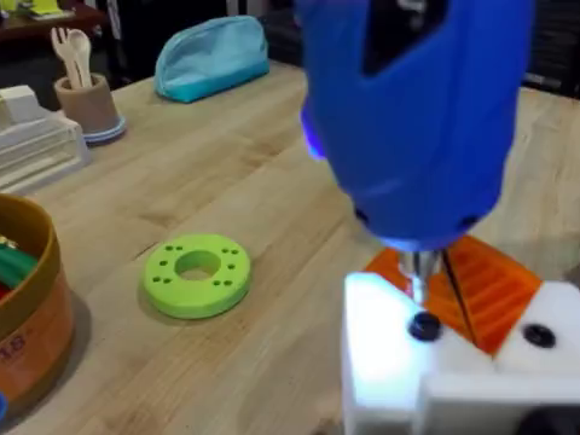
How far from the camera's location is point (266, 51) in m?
0.784

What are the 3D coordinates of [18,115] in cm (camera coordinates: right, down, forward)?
(-28.8, -10.9, 49.5)

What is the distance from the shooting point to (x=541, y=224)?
0.474 m

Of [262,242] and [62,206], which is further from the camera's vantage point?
[62,206]

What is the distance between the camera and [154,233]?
44.1 cm

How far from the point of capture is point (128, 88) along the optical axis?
71.8cm

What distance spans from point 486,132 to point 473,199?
1.4cm

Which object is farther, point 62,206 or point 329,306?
point 62,206

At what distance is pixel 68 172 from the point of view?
518mm

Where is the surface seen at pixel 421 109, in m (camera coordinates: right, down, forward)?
(0.021, -0.018, 0.070)

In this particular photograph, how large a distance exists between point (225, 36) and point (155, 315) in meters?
0.511

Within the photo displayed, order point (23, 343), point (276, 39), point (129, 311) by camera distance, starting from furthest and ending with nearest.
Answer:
point (276, 39), point (129, 311), point (23, 343)

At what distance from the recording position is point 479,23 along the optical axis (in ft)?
0.208

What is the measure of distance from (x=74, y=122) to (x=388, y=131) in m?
0.513

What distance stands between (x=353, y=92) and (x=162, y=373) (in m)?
0.296

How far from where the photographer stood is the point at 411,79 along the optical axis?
0.068m

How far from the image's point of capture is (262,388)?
310 millimetres

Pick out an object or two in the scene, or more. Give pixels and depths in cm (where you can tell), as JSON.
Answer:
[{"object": "light green disc", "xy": [197, 277], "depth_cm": 39.2}, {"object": "small dark screw", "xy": [424, 326]}, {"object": "white holder", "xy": [473, 361]}, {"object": "bucket", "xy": [7, 307], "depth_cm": 24.4}]
